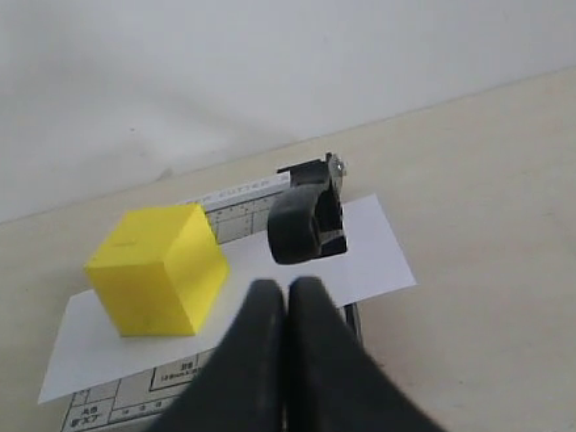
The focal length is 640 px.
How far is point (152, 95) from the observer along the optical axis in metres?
0.662

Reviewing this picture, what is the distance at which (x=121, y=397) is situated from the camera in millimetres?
407

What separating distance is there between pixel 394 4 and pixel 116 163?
343 mm

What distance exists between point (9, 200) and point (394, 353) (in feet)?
1.689

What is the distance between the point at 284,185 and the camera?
54.8 cm

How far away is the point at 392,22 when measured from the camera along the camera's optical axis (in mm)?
616

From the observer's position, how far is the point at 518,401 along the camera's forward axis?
1.186ft

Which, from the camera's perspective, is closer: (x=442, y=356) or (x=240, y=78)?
(x=442, y=356)

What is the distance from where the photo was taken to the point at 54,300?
59.6 centimetres

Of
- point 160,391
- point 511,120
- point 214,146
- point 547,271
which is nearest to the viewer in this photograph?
point 160,391

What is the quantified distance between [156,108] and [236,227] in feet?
0.698

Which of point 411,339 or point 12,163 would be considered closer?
point 411,339

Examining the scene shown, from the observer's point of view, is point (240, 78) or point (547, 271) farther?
point (240, 78)

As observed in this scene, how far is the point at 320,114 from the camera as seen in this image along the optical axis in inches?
26.63

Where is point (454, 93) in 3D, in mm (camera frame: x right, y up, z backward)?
(173, 126, -662)

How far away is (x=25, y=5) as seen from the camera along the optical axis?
1.984ft

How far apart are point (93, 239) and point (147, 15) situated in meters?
0.233

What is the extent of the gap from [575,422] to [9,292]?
50.4 centimetres

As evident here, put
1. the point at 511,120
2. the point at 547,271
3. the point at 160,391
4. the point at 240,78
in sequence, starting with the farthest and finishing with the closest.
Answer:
the point at 240,78 > the point at 511,120 > the point at 547,271 > the point at 160,391

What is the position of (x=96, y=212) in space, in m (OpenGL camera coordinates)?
(-0.211, 0.005, -0.717)

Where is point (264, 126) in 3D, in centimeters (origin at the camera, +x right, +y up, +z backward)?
(-2.5, 9.5, -68.5)

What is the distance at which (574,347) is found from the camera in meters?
0.377

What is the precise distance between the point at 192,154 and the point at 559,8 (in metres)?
0.401
